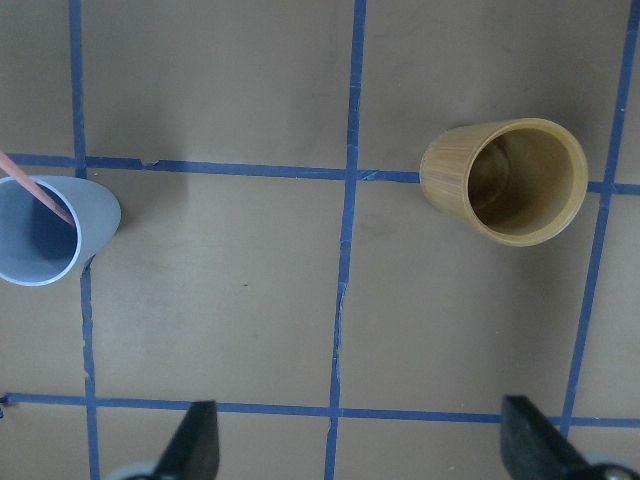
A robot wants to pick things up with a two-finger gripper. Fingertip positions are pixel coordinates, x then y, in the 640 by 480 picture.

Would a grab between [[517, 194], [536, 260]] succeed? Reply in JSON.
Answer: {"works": true}

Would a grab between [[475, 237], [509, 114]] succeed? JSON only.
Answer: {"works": true}

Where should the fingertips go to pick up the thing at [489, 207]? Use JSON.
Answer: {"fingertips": [[461, 222], [478, 121]]}

